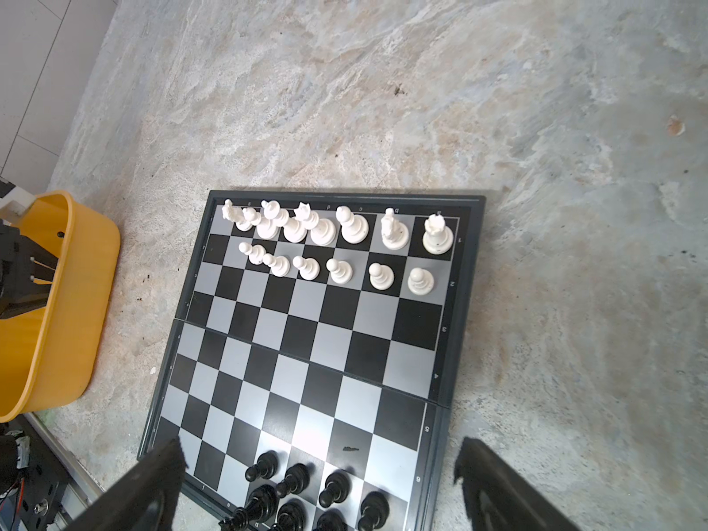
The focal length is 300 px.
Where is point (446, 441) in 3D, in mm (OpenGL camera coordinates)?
(52, -96, -175)

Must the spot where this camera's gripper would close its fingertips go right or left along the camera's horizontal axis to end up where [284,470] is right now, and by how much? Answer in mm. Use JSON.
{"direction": "left", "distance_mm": 37}

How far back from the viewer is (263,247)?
0.251m

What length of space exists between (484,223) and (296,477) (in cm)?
20.8

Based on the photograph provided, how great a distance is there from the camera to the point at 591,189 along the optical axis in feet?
0.682

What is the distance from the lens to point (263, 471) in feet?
0.641

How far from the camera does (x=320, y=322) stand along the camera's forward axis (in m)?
0.219

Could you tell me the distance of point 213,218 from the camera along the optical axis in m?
0.286

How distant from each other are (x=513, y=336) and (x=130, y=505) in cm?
20.4

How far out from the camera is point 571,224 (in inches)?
8.11

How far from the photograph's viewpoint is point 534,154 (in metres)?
0.224

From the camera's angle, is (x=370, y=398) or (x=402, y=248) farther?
(x=402, y=248)

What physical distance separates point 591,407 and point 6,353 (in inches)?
23.80

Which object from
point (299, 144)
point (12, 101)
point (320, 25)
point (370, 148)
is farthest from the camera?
point (12, 101)

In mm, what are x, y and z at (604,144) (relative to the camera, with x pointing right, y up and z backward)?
(153, 69, -212)

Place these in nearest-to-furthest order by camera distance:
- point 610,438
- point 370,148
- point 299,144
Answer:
point 610,438
point 370,148
point 299,144

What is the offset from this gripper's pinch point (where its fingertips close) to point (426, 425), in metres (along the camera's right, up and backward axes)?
(0.055, -0.034, -0.091)

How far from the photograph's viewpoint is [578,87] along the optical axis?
0.227 metres

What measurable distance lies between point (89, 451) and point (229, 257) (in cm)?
27.7

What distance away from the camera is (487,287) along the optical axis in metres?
0.211

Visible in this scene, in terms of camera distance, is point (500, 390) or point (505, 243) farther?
point (505, 243)

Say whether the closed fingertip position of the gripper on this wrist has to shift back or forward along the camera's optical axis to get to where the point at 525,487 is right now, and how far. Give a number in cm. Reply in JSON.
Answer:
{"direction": "back", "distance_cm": 1.7}

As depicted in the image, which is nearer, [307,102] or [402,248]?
[402,248]

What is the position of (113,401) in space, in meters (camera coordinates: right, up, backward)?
(-0.275, -0.144, -0.300)

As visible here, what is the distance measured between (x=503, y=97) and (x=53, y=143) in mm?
752

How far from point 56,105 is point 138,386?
57.6cm

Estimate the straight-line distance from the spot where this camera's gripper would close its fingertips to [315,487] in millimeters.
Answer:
132
